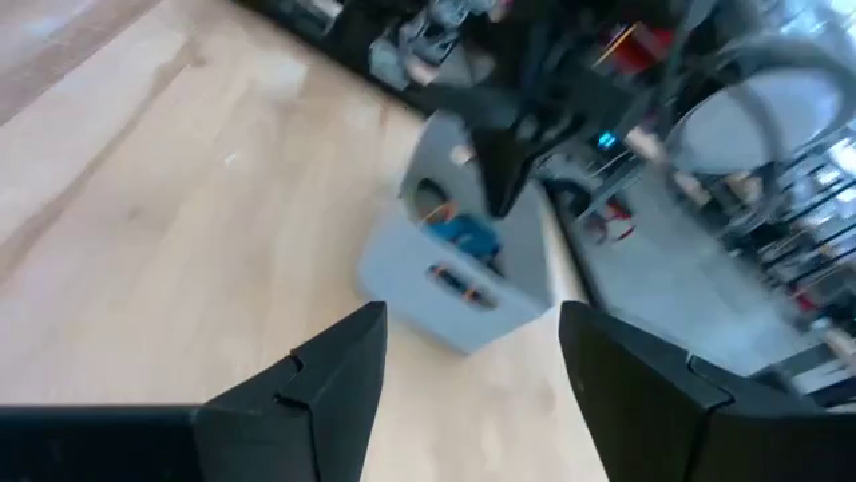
Give me the fingertip distance to the shallow light grey plastic bin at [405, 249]. [millimeters] 178 millimetres.
